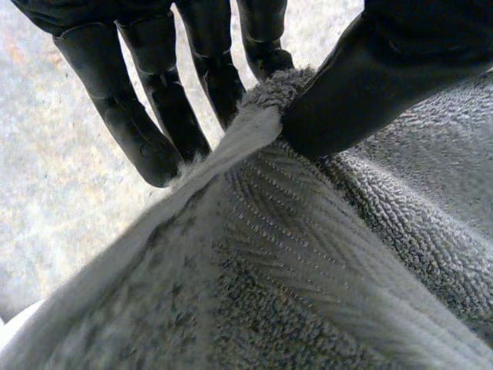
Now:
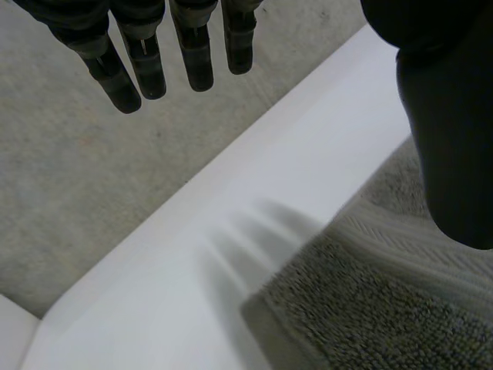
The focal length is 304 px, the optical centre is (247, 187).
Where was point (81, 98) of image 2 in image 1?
[97, 153]
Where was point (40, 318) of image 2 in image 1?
[4, 322]
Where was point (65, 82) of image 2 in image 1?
[89, 139]
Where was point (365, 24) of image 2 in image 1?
hidden
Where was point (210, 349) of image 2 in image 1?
out of view
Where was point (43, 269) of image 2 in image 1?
[22, 280]
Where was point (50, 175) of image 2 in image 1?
[54, 206]
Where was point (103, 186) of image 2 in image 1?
[93, 224]
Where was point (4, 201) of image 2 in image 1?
[11, 218]
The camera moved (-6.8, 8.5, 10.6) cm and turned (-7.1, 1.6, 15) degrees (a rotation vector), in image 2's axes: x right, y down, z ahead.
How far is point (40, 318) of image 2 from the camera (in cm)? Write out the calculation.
Match in image 1: (4, 322)
Lens distortion: small
With the camera's turn undone = (4, 322) rotated by (7.1, -1.6, -15) degrees = (42, 338)
Disparity in y = 338 - 318 = 20 px
Pixels from centre = 338 - 187 = 151 px
Depth = (focal length · move down - pixels from centre · move ahead) / disparity = (304 · 8.5 - 151 · 10.6) / 20 = (2584 - 1600.6) / 20 = 983.4 / 20 = 49.2 cm
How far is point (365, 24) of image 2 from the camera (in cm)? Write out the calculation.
Match in image 1: hidden, so can't triangulate
Depth ≈ 66.5 cm
